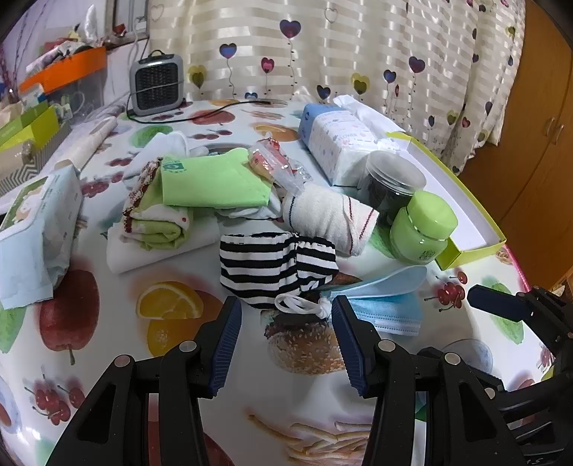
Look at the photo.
**Question:** how much deeper in the frame is the fruit-printed glossy tabletop @ (99, 347) than point (155, 363)
**Answer:** approximately 1.8 inches

**Question:** Is it the case that point (475, 260) lies farther from the camera than point (474, 325)? Reply YES or NO.
**Answer:** YES

**Question:** How far into the scene is the black-and-white striped fabric pouch @ (276, 264), counting from the camera?
**Answer:** approximately 6.0 inches

**Question:** Find the depth of point (444, 397).
**Answer:** approximately 1.8 inches

**Question:** Estimate depth: point (211, 248).
**Answer:** approximately 7.4 inches

**Question:** How far is the black-and-white striped fabric pouch @ (276, 264) to the fruit-printed glossy tabletop @ (99, 347)?
**Answer:** approximately 6.0 inches

